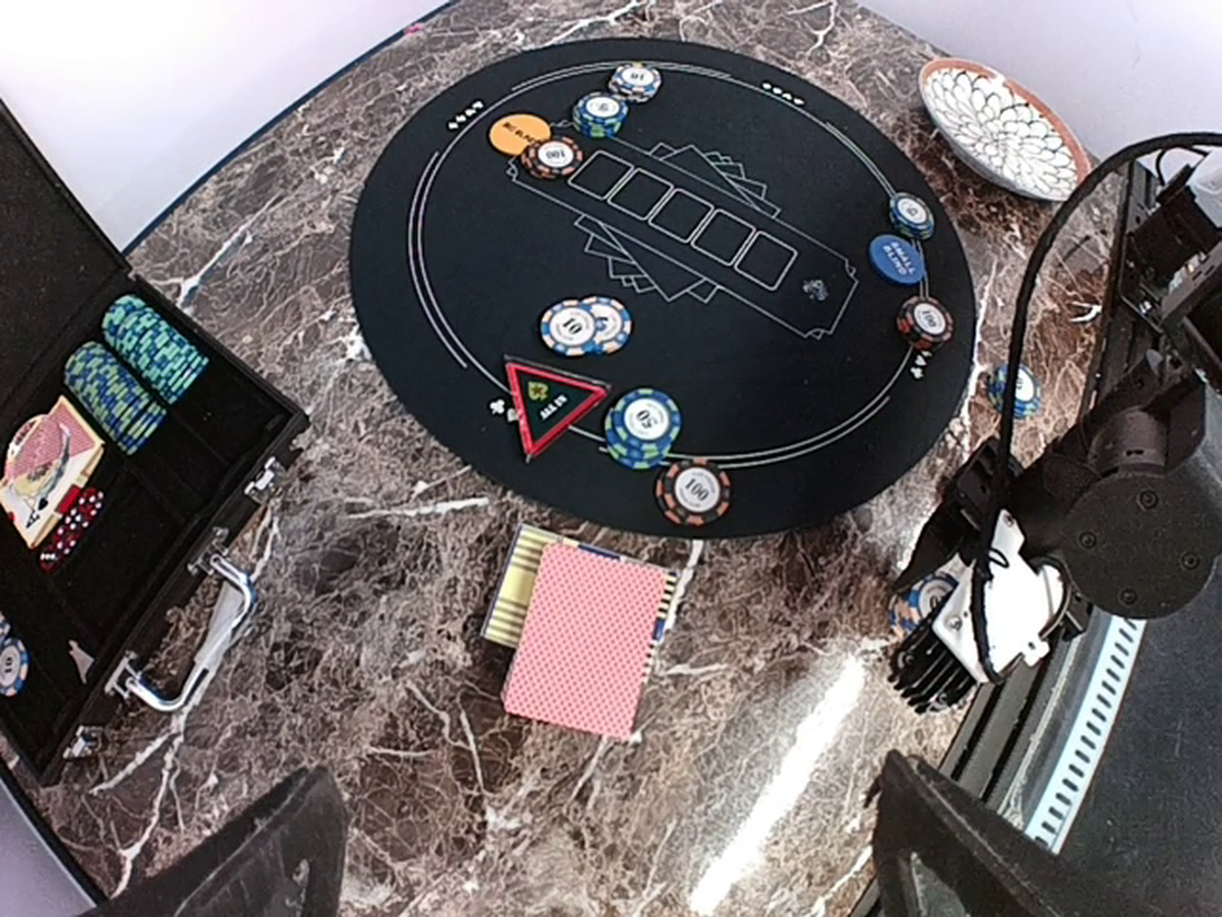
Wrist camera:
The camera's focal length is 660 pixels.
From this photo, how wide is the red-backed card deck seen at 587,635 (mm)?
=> 62 millimeters
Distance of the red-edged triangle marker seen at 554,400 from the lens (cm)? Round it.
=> 39 centimeters
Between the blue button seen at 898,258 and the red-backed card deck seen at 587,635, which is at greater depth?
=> The blue button
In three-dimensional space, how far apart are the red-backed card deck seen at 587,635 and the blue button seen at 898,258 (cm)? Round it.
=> 37 centimeters
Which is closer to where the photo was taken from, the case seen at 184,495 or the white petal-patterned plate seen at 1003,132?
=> The case
